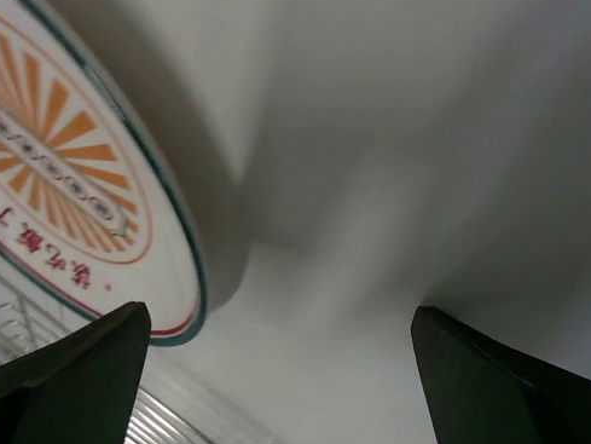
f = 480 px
Now determine: the surface at (284, 248) or the surface at (237, 105), which is farther from the camera?
the surface at (284, 248)
Estimate the distance between the camera and the surface at (461, 130).
roughly 10.6 cm
Let me know the depth of the surface at (40, 96).
roughly 17.6 cm
Could you estimate how far the surface at (312, 315) is from the camera?
roughly 18.0 cm
From the viewpoint of this shot, is the surface at (546, 24) under 7 cm away?
no
So is the surface at (98, 53) further from the camera than 9 cm, would you say?
yes
What's the straight distance from the surface at (461, 130) over to the surface at (237, 105)?
roughly 6.2 cm
